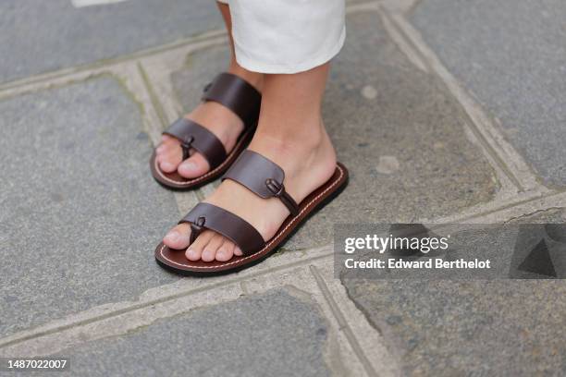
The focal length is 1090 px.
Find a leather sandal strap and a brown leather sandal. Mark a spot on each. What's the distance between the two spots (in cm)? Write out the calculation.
Leather sandal strap: pixel (224, 226), depth ≈ 119.5 cm
Brown leather sandal: pixel (239, 227), depth ≈ 119.6 cm
Difference across the image ≈ 1.6 cm
Depth difference = 119.6 − 119.5 = 0.1 cm
Distance = √(difference across the image² + depth difference²) = √(1.6² + 0.1²) = 1.6 cm
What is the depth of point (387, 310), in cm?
113.7
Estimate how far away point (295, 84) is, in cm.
118.6
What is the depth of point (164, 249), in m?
1.214
